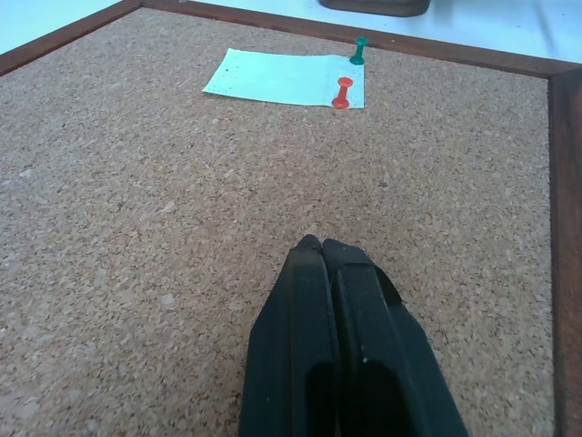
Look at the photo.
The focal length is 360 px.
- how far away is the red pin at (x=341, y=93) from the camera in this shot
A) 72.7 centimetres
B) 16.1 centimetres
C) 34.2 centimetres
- B)
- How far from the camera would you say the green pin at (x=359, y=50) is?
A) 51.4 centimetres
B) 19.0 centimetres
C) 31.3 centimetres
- B)
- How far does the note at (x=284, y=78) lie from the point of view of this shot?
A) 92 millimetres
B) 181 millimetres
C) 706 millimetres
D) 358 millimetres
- B)
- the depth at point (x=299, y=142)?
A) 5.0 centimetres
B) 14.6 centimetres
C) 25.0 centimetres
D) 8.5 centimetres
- B)
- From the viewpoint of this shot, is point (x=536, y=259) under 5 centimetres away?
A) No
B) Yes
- A)
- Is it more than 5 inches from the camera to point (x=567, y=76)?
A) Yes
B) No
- A)
